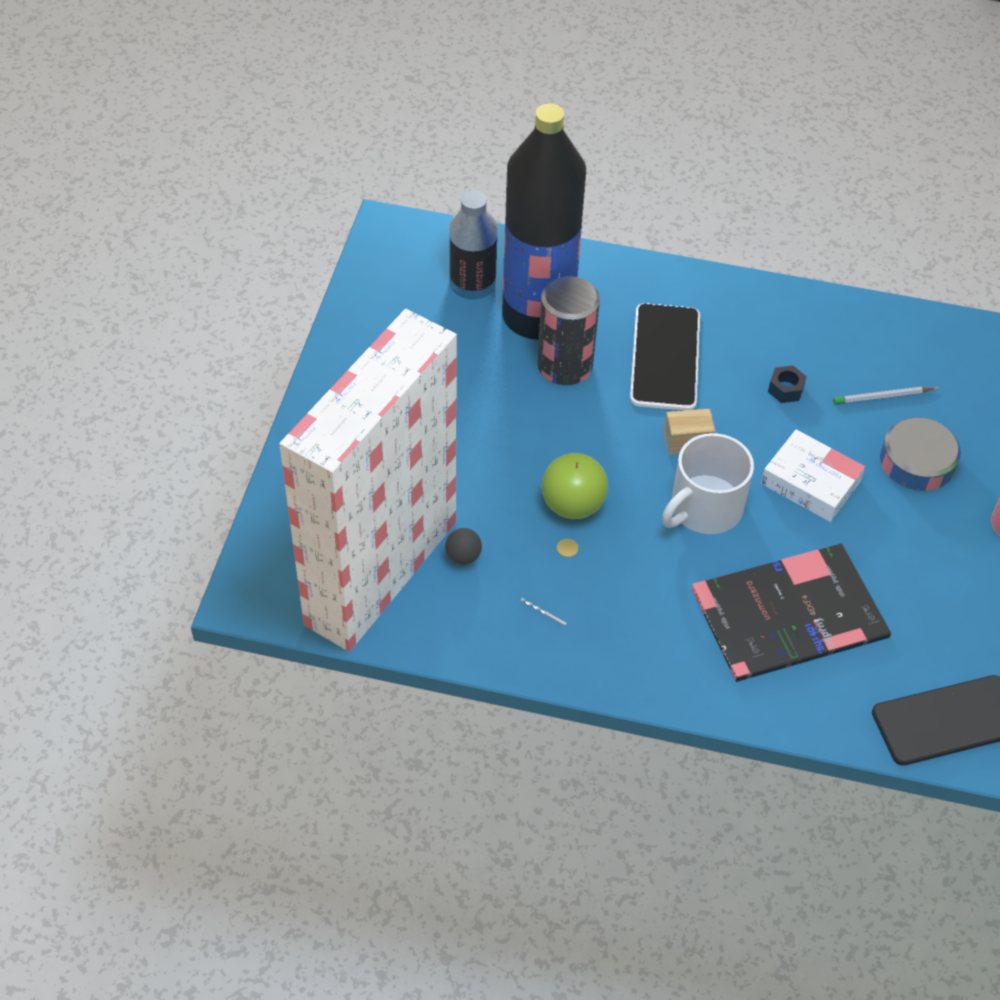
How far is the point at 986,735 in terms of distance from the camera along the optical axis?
1.686 m

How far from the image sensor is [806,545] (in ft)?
6.008

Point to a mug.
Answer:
[711,473]

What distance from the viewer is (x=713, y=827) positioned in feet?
8.115

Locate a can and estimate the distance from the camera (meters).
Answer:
(568, 330), 1.878 meters

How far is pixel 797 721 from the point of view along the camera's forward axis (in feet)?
5.579

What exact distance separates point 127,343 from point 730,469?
1.505m

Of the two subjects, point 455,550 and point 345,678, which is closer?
point 455,550

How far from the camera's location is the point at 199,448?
2875 mm

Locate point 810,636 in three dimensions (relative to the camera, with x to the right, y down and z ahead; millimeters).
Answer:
(325, 143, 1750)

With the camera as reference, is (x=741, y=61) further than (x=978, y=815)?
Yes

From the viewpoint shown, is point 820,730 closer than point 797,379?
Yes

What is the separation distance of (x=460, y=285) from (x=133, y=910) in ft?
3.381

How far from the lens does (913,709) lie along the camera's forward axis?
1.702m

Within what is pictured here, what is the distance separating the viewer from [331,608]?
1688 millimetres

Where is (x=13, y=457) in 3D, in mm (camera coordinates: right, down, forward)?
(-832, -73, 2854)

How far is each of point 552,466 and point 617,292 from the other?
1.092 ft

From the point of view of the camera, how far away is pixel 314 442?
150.8cm

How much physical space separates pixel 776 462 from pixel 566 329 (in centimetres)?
27.8
